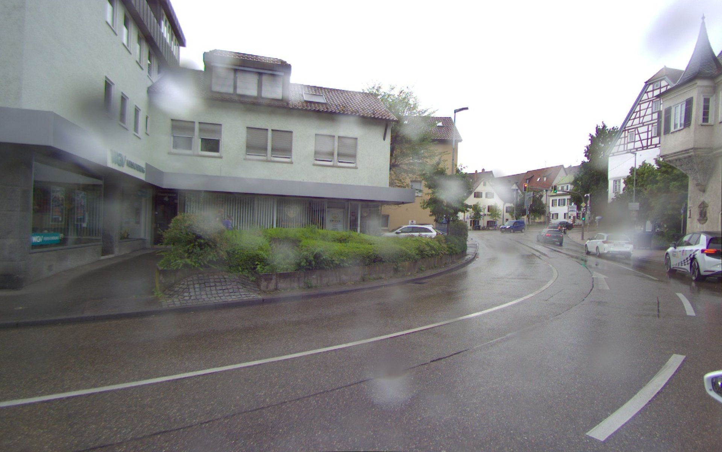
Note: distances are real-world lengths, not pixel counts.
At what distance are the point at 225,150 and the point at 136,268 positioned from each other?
8.37m

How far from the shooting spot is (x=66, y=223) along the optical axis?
11.1 m

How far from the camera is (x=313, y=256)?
9.86 m

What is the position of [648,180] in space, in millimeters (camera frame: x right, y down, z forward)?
(28484, -4650, 37098)

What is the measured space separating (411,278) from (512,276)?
3.29m

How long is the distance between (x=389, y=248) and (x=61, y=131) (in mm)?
8795

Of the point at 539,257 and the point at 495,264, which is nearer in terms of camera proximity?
the point at 495,264

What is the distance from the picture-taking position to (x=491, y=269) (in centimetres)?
1382

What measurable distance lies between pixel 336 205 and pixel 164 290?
40.5ft

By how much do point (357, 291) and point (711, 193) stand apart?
2075cm

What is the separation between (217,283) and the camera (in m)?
8.23

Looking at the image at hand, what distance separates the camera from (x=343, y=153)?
61.9 feet

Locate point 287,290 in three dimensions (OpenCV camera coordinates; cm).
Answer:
(-188, 145, 911)

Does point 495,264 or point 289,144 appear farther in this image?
point 289,144

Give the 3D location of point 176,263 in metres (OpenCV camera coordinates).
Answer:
(-4.12, 0.74, 8.13)

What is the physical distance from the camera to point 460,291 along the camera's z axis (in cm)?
1992

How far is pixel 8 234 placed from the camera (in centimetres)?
777

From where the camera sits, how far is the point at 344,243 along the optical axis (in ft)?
37.0

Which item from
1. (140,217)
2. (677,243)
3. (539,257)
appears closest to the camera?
(677,243)

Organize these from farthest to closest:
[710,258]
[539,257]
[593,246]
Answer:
[593,246], [539,257], [710,258]

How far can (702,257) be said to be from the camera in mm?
11182

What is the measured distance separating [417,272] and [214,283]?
6993 mm

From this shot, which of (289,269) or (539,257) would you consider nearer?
(289,269)
